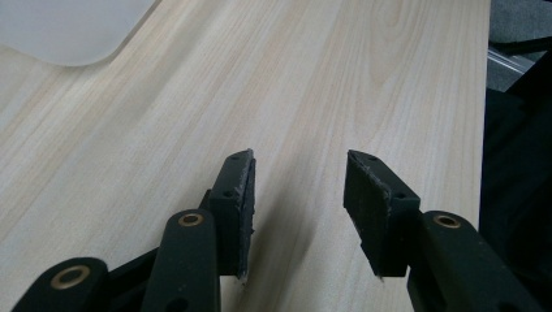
<question>Please tell me the depth of point (535, 37) as seen from the camera.</question>
<answer>It's about 52.1 in away.</answer>
<question>Can you see whether point (160, 170) or point (436, 121) is farther from the camera?</question>
<answer>Point (436, 121) is more distant.</answer>
<question>between point (184, 237) and point (438, 81) which is further from camera</question>
<answer>Point (438, 81) sits farther back.</answer>
<question>Estimate the camera's range to point (503, 25).</question>
<answer>Depth: 51.9 in.</answer>
